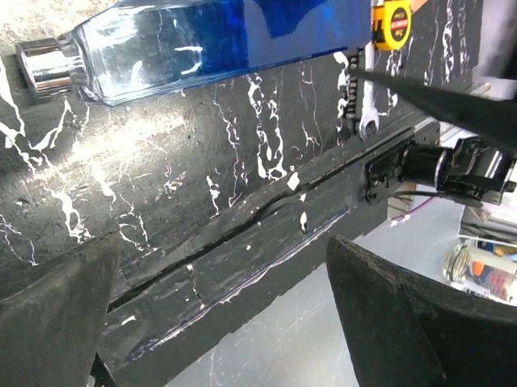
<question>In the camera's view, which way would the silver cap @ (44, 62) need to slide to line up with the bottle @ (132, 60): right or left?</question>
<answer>Right.</answer>
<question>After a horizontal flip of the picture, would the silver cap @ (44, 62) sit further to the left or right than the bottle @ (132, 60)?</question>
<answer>Right.</answer>
